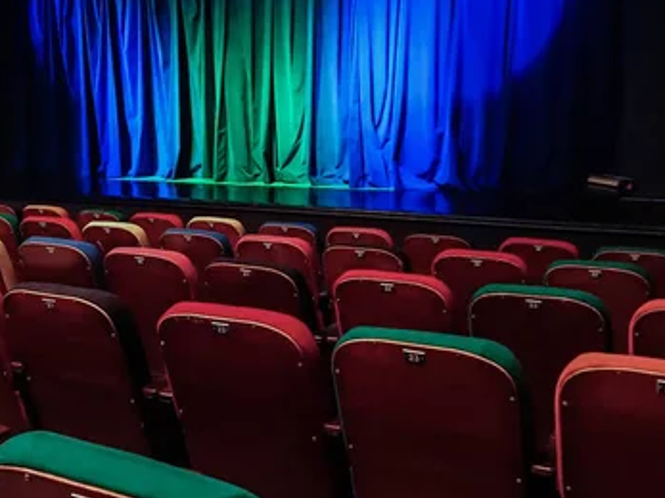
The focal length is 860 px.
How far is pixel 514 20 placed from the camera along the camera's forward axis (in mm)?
8215

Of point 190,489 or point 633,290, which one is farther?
point 633,290

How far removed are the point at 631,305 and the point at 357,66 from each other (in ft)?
21.5

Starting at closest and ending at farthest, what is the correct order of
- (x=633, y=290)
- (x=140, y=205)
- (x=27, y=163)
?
(x=633, y=290), (x=140, y=205), (x=27, y=163)

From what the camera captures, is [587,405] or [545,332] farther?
[545,332]

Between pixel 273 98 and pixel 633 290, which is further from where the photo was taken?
pixel 273 98

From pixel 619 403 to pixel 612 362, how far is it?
8cm

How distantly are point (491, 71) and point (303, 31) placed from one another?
2.33 meters

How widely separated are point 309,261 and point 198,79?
269 inches

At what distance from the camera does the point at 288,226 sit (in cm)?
478

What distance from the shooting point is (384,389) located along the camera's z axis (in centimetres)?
188

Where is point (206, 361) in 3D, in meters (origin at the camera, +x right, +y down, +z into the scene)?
(-0.31, 0.28, 2.13)

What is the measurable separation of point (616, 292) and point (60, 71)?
9.17m

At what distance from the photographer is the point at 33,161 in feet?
35.3

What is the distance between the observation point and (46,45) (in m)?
10.7

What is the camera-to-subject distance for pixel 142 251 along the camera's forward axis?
314 centimetres

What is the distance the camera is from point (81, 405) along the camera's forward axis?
2.46m

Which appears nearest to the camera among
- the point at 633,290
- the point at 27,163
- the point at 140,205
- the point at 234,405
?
the point at 234,405

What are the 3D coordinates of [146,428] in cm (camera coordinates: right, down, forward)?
(-52, 50, 240)

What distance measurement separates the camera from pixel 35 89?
10.8 meters

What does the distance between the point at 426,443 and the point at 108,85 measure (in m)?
9.52

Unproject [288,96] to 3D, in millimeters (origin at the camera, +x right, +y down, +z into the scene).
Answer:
(-507, -1750, 9794)

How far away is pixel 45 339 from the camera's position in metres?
2.41
